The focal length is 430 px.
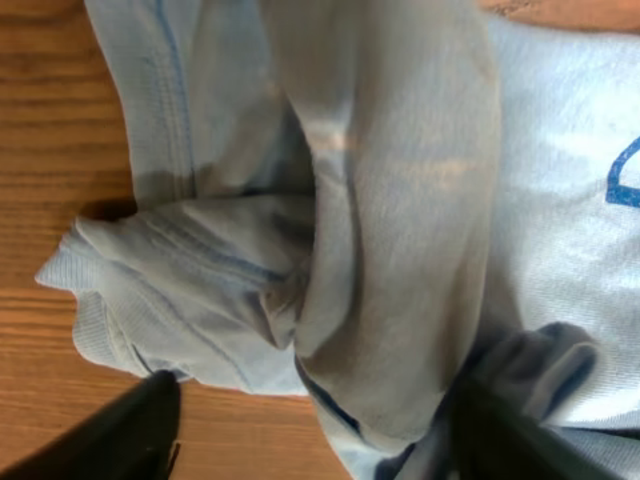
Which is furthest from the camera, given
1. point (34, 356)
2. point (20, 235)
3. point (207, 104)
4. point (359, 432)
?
point (34, 356)

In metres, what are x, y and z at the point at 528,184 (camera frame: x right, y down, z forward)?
(0.060, -0.016, 0.125)

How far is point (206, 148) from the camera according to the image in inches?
5.32

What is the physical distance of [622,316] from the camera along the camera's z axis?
13.2 centimetres

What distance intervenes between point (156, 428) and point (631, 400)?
5.33 inches

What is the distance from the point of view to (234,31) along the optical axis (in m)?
0.117

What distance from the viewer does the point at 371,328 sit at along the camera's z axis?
0.308 ft

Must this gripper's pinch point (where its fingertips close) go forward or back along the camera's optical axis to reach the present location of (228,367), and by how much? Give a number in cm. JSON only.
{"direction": "forward", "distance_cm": 6.5}

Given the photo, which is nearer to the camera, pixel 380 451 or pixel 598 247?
pixel 380 451

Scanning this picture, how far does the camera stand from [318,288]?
0.316 ft

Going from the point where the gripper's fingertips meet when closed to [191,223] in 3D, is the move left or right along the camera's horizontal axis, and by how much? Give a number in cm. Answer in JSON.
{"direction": "left", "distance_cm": 3.9}

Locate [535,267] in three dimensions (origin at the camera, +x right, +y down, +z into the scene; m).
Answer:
(0.064, 0.008, 0.129)

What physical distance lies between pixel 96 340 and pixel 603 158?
17.6 cm

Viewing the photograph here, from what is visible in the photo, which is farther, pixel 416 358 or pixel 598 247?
pixel 598 247

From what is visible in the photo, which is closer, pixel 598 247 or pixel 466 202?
pixel 466 202

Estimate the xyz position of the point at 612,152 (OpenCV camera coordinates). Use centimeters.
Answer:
(8.3, -2.5, 12.2)

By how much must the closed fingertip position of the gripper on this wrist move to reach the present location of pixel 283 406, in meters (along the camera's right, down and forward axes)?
(-0.016, 0.043, 0.106)

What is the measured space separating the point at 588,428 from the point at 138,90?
0.173 metres

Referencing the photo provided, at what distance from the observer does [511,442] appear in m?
0.067

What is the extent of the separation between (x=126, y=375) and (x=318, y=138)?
0.536 feet

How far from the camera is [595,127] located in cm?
11.9

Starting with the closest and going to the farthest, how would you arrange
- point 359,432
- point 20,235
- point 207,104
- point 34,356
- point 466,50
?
point 466,50, point 359,432, point 207,104, point 20,235, point 34,356

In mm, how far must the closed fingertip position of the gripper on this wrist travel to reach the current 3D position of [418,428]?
27

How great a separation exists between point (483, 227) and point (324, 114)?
0.129 ft

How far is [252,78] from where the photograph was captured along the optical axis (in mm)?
123

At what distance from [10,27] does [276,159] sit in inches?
3.23

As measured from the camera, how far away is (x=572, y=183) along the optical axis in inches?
4.92
